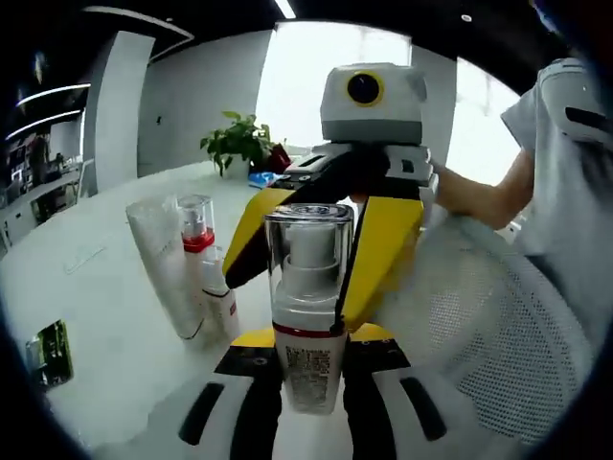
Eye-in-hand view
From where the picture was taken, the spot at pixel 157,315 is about 8 inches away.
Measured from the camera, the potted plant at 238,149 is 33 inches away.
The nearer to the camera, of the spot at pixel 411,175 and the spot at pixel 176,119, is the spot at pixel 411,175.
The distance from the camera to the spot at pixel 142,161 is 91 inches.
